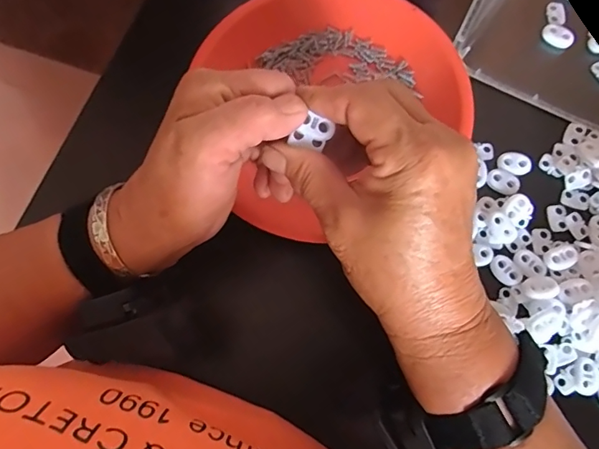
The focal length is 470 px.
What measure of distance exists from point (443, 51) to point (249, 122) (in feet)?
0.644

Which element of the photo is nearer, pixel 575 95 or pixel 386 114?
pixel 386 114

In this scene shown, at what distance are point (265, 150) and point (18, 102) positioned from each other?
1289 millimetres

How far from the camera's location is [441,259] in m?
0.203

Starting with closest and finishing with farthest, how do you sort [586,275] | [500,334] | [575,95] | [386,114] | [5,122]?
[386,114] < [500,334] < [586,275] < [575,95] < [5,122]

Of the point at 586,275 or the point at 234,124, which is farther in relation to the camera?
the point at 586,275

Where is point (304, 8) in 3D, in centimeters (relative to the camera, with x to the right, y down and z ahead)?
(0.4, -16.3, 35.6)

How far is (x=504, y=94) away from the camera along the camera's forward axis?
352 mm

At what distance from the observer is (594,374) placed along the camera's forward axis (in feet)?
0.964

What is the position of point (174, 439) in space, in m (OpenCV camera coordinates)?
(-0.055, 0.095, 0.208)

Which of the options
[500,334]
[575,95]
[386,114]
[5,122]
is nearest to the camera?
[386,114]

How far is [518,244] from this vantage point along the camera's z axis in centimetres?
32.1

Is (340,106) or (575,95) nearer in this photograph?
(340,106)

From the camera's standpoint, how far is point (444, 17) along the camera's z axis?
15.29 inches

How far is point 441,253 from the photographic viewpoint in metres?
0.202

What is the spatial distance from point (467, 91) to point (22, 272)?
0.302 m

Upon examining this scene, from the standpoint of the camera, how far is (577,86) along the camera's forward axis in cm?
34.9

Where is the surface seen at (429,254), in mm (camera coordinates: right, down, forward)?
(55, 13, 200)

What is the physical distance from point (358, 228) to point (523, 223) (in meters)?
0.172

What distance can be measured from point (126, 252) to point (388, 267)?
5.16 inches

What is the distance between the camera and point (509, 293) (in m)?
0.312

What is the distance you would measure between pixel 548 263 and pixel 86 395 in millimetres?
284

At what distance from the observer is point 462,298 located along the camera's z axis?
0.211m
